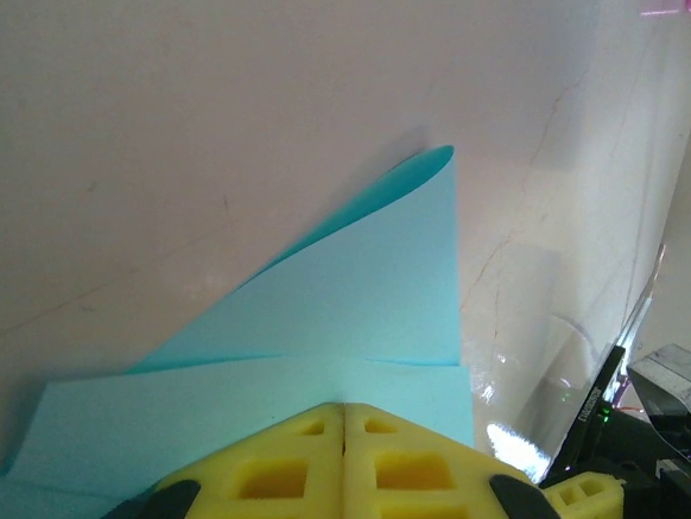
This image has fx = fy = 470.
the spot at [619, 65] or the spot at [591, 428] nearer to camera spot at [619, 65]
Farther one, the spot at [648, 492] or the spot at [222, 210]? spot at [648, 492]
For the spot at [658, 219] and the spot at [356, 512], which is farther from the camera? spot at [658, 219]
Give me the depth of the spot at [147, 349]. [m] Just the number. 0.058
Judging from the image, how far is the spot at [356, 512] from the spot at [658, 219]? [m] Just the number. 0.490
